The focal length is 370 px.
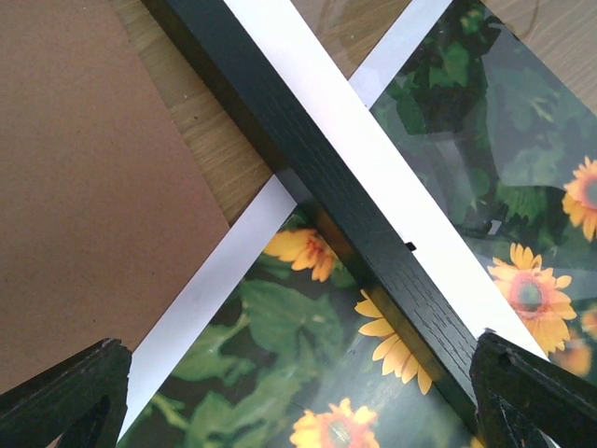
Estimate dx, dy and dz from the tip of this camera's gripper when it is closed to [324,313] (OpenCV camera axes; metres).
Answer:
(0.011, 0.003, 0.065)

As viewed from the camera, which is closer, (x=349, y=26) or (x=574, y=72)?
(x=349, y=26)

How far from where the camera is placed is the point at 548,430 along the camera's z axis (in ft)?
0.216

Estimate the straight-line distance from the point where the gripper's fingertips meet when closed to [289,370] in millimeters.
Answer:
65

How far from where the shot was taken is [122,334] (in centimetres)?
14.1

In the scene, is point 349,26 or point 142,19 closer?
point 142,19

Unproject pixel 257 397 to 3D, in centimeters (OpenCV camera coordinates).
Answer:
(-1.6, 7.0, 15.1)

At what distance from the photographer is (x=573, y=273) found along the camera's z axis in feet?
0.642

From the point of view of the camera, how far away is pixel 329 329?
16.1cm

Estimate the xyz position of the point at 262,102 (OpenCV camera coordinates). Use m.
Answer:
(-0.013, -0.047, 0.136)

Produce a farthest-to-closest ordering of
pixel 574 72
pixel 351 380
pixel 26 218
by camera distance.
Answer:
pixel 574 72 > pixel 351 380 > pixel 26 218

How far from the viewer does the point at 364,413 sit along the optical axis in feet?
0.531

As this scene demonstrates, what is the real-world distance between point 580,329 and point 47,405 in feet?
0.776

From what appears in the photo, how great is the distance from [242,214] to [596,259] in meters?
0.195

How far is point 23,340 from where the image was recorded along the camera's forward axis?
13.3 cm

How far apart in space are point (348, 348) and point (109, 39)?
16.4cm

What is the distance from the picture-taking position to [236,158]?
156mm

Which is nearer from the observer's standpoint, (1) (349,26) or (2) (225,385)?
(2) (225,385)

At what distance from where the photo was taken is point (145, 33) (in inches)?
5.93

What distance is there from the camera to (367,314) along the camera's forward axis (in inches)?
6.54

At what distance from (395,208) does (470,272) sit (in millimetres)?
44

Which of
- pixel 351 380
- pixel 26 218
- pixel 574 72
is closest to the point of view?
pixel 26 218

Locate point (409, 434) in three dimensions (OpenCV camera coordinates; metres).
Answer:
(0.052, 0.095, 0.166)

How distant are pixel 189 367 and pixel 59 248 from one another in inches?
2.67

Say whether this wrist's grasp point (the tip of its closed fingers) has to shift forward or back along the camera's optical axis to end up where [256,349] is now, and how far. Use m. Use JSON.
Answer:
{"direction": "forward", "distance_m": 0.057}

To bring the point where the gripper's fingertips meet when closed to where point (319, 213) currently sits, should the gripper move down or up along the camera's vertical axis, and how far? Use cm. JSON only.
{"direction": "up", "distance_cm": 4.0}
